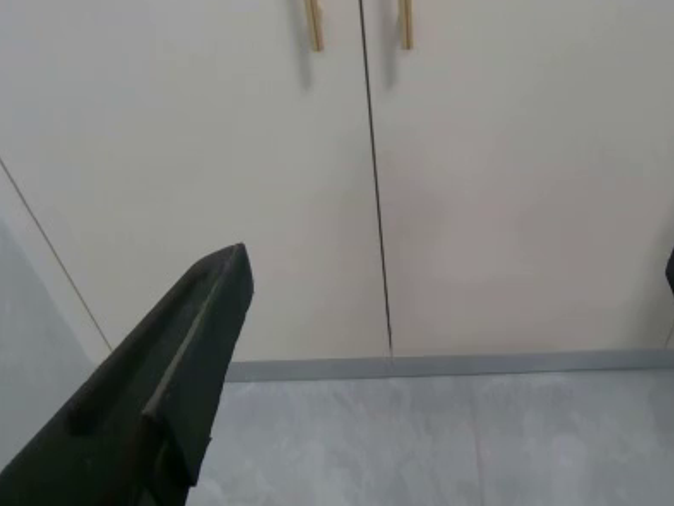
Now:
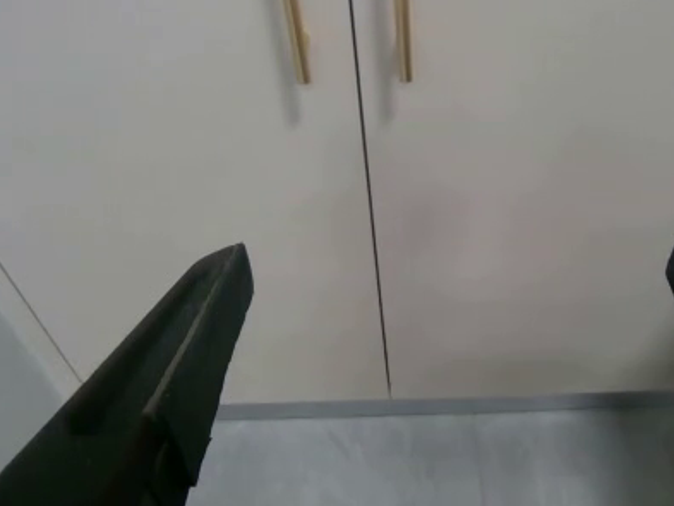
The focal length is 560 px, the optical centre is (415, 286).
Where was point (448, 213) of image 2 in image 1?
[445, 174]
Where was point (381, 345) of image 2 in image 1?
[383, 303]
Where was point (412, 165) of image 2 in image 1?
[412, 128]
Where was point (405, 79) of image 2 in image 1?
[406, 48]
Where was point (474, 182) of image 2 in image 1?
[468, 145]
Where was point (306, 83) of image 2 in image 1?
[318, 50]
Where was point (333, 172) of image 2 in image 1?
[341, 135]
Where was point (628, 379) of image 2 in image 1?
[613, 339]
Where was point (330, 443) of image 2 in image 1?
[335, 402]
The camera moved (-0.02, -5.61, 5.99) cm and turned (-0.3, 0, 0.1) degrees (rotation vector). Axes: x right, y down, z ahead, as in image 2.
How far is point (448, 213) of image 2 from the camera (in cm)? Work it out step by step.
In image 1: (445, 174)
Lens distortion: small
With the camera's turn undone = (445, 174) rotated by (0.3, 0, -0.1) degrees = (445, 171)
Parallax in y = 171 - 213 = -42 px
Pixels from centre = 171 - 286 = -115 px
Depth = (focal length · move down - pixels from centre · move ahead) / parallax = (560 · (-5.61) - (-115) · 5.99) / (-42) = (-3141.6 - (-688.85)) / (-42) = -2452.75 / (-42) = 58.4 cm
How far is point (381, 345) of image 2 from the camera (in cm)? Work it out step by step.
In image 1: (383, 303)
Lens distortion: small
With the camera's turn undone = (383, 303) rotated by (0.3, 0, -0.1) degrees = (383, 300)
Parallax in y = 300 - 345 = -45 px
Pixels from centre = 300 - 286 = 14 px
Depth = (focal length · move down - pixels from centre · move ahead) / parallax = (560 · (-5.61) - 14 · 5.99) / (-45) = (-3141.6 - 83.86) / (-45) = -3225.46 / (-45) = 71.7 cm
